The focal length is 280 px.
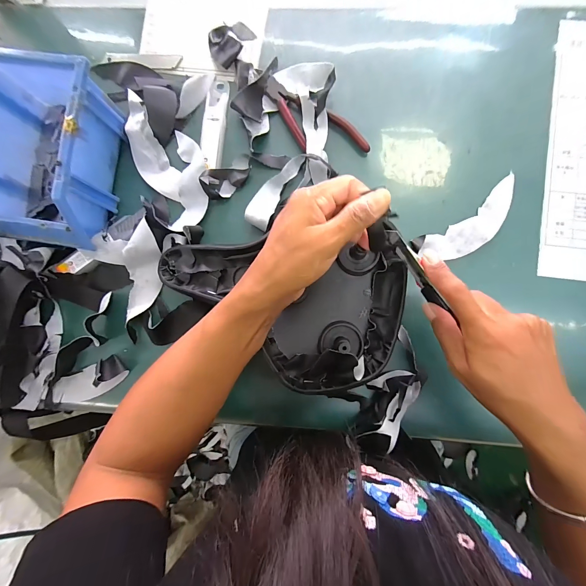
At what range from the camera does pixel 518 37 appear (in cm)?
32.2

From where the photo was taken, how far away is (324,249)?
0.638 feet

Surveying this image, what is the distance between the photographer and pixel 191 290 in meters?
0.283

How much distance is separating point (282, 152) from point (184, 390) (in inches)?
10.98

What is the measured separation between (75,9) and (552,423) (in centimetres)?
71.0

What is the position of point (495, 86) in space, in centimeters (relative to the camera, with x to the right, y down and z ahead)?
(23.5, -23.9, 32.3)

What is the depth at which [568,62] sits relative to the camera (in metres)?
0.316

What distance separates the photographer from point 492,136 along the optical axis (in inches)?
12.52

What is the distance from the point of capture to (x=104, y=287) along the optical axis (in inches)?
13.07

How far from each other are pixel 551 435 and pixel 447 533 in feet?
0.330

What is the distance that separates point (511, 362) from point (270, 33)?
427 mm

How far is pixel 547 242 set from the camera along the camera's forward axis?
310 mm

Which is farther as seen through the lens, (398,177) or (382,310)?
(398,177)

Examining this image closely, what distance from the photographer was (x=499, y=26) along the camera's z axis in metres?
0.323

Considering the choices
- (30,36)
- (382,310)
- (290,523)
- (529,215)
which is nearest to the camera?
(290,523)

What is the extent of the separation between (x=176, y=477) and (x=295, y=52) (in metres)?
0.811

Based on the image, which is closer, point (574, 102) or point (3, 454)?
point (574, 102)

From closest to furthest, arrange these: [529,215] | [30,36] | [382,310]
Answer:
[382,310] → [529,215] → [30,36]

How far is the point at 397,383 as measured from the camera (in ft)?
0.968

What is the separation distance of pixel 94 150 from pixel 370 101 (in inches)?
12.41

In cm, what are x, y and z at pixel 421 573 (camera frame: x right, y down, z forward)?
(6.7, 14.7, 14.6)

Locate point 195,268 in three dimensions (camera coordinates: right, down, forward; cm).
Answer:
(-10.1, -2.5, 28.9)

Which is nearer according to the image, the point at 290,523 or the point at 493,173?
the point at 290,523
